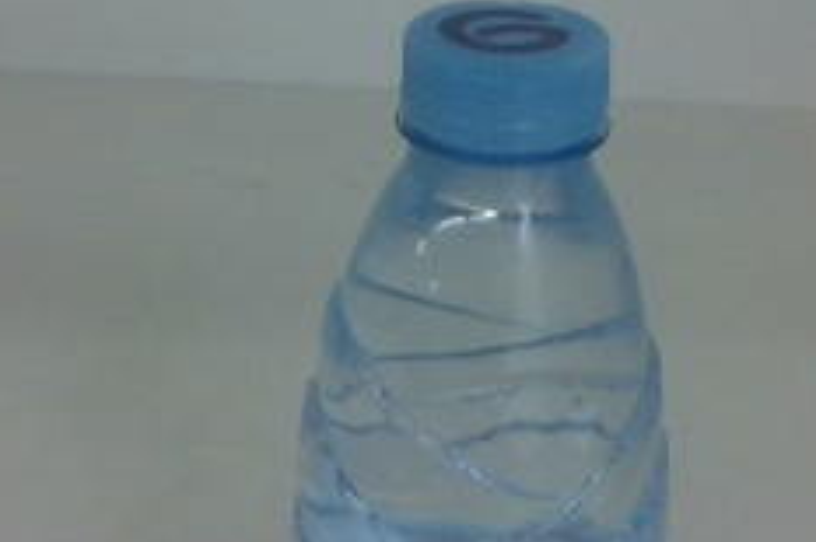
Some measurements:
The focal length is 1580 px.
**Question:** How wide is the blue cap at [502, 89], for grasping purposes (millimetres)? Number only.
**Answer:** 29

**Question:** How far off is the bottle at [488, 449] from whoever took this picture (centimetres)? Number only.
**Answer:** 23.9

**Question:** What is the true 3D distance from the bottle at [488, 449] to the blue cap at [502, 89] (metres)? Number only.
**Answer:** 0.055

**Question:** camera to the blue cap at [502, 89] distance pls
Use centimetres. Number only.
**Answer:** 22.4

